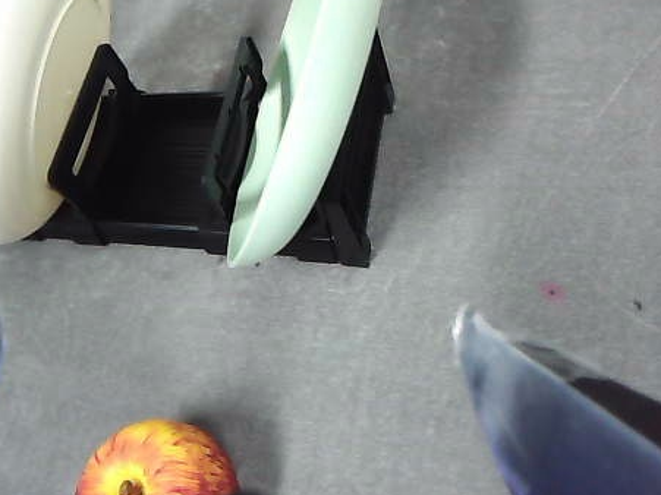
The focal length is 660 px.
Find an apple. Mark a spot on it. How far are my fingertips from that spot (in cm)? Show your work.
Where the fingertips would meet: pixel (233, 324), depth ~ 13.4 cm
Apple: pixel (159, 470), depth ~ 28.9 cm
Ahead = object depth - fingertip depth = 28.9 - 13.4 = 15.5 cm
Right of the fingertips ~ -3.3 cm
Down from the fingertips ~ 9.4 cm
Total distance = sqrt(ahead**2 + right**2 + down**2) = sqrt(15.5**2 + (-3.3)**2 + 9.4**2) = 18.4 cm
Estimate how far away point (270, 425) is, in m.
0.347
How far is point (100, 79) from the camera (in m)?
0.425
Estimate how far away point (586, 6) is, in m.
0.402
